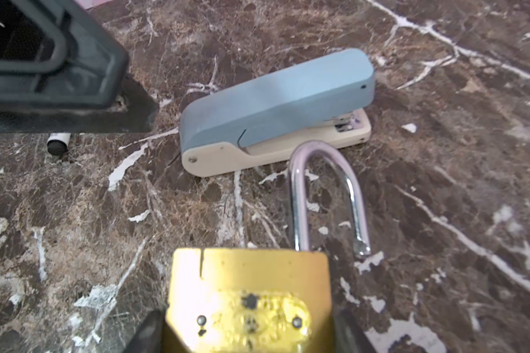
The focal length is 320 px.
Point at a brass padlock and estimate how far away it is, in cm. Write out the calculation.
Pixel: (248, 342)
Endpoints: (171, 270), (329, 290)
Apparent size = sqrt((329 - 171)**2 + (290 - 270)**2) = 159 px
Actual size ~ 4.4 cm
Distance = focal length * actual size / apparent size = 320 * 4.4 / 159 = 8.9 cm
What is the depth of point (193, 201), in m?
0.25
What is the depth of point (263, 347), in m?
0.08
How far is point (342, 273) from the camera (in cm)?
20.5
